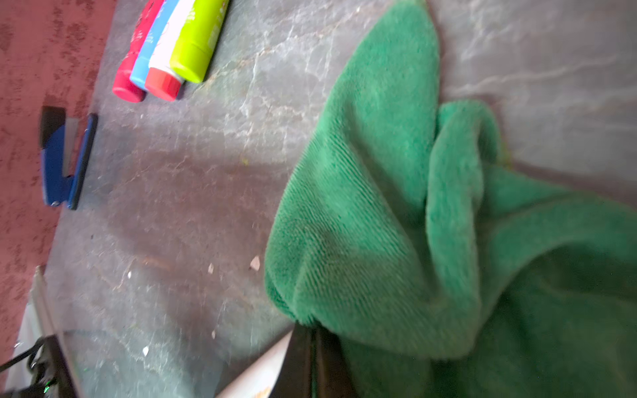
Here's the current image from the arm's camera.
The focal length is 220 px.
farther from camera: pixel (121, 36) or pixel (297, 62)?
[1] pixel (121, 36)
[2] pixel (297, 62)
1
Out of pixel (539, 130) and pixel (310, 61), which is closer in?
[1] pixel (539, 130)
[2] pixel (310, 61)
1
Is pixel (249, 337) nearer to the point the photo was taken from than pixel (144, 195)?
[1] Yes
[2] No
1
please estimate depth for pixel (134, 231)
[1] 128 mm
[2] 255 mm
2
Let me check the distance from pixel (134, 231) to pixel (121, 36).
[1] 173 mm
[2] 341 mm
2
